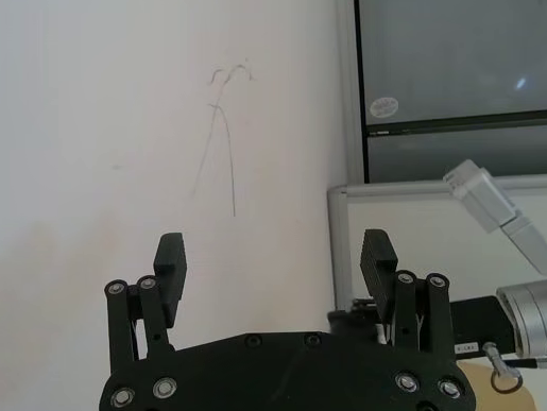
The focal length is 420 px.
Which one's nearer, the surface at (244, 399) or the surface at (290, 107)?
surface at (244, 399)
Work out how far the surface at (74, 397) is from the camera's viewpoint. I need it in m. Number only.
0.213
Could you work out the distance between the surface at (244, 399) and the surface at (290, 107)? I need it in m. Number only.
0.579
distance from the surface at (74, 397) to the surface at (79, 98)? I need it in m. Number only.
0.157
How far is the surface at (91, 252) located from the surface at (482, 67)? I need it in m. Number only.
1.262
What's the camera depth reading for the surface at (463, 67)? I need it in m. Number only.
1.208
